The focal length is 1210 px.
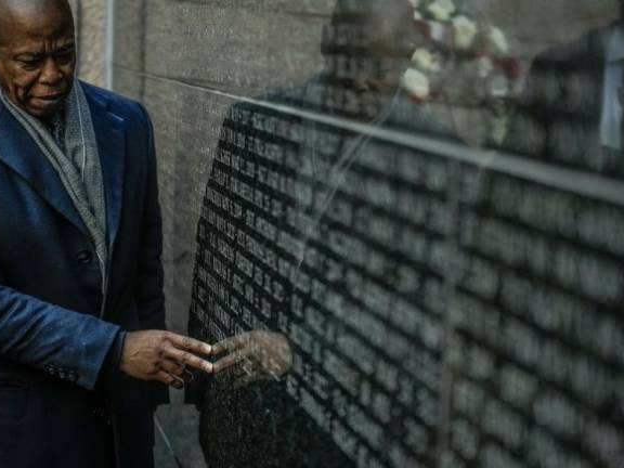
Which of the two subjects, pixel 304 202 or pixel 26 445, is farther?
pixel 26 445

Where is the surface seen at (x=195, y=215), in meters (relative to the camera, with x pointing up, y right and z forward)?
(0.06, -0.35, 3.61)

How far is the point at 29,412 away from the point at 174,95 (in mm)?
1269

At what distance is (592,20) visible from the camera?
4.79ft

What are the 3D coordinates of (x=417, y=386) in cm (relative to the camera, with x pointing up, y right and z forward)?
(-24, 17, 190)

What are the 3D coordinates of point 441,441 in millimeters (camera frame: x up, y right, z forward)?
(-313, 195, 1826)

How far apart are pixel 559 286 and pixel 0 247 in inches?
71.1

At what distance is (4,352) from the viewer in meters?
2.91

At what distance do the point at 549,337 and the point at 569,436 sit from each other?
0.13 metres

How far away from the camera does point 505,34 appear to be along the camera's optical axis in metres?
1.68

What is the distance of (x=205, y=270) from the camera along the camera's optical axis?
3.47m

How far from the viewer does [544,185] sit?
1.56 meters

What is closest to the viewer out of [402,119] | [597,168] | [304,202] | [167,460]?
[597,168]

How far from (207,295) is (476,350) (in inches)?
70.6

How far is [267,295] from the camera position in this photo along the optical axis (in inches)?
108

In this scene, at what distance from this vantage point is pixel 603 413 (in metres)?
1.42

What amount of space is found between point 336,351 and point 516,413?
0.70 meters

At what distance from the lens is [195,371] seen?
143 inches

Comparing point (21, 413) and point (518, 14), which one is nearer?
point (518, 14)

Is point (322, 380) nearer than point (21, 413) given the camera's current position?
Yes

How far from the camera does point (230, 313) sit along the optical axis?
3.12m

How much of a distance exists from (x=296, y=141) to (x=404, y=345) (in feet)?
2.42

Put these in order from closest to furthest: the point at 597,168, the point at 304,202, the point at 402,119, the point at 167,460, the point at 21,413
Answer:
the point at 597,168 < the point at 402,119 < the point at 304,202 < the point at 21,413 < the point at 167,460
